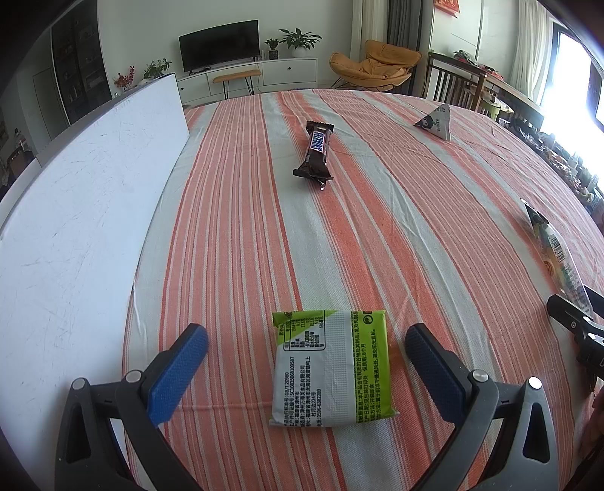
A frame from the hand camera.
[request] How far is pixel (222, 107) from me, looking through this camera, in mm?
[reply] 337 millimeters.
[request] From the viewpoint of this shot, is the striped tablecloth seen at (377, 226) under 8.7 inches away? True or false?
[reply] True.
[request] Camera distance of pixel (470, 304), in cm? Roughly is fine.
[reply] 12 centimeters.
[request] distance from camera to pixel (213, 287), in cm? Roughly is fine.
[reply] 13 centimeters.
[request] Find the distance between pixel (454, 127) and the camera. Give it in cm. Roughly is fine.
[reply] 32 centimeters.
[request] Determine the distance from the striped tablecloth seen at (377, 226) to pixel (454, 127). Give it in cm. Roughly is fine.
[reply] 36 centimeters.
